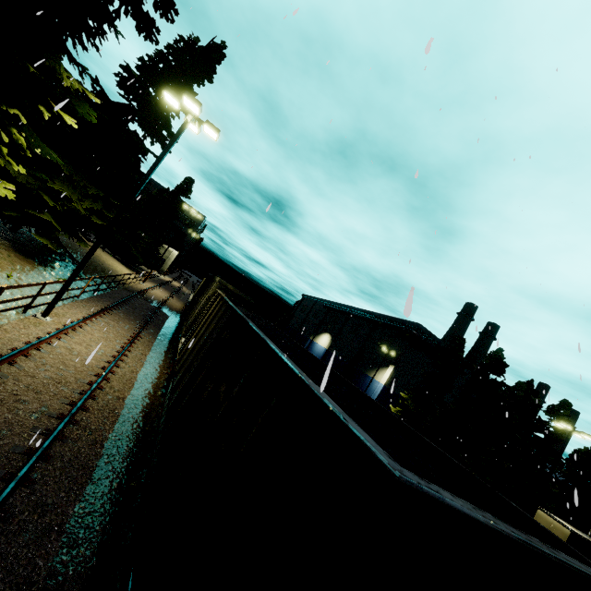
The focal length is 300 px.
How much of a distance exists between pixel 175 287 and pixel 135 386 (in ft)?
136

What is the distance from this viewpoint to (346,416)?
2076mm

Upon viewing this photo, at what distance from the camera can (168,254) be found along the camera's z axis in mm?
56781

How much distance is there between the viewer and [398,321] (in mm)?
48781

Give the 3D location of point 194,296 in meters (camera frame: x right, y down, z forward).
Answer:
(-8.25, 0.11, 24.11)

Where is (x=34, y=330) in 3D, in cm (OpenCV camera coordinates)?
(-871, 116, 987)

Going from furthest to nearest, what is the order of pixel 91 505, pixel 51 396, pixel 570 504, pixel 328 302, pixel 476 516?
pixel 328 302, pixel 570 504, pixel 51 396, pixel 91 505, pixel 476 516

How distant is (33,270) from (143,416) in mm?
10613

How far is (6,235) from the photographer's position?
15172 mm

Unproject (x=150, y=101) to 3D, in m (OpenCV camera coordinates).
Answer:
(-8.28, -11.07, 16.83)

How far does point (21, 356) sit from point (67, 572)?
243 inches

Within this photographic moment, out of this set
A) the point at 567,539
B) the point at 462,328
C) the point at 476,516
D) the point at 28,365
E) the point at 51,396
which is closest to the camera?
the point at 476,516

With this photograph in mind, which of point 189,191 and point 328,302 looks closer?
point 189,191

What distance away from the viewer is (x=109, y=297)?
754 inches

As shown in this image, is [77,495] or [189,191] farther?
[189,191]

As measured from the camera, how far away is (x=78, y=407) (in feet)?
23.7

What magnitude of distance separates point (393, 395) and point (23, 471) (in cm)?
4705

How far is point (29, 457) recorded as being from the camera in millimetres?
5457

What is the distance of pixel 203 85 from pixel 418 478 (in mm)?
23072

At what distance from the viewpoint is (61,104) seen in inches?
114

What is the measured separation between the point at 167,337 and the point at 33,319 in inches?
324

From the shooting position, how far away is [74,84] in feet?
29.6

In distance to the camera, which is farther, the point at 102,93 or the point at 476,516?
the point at 102,93
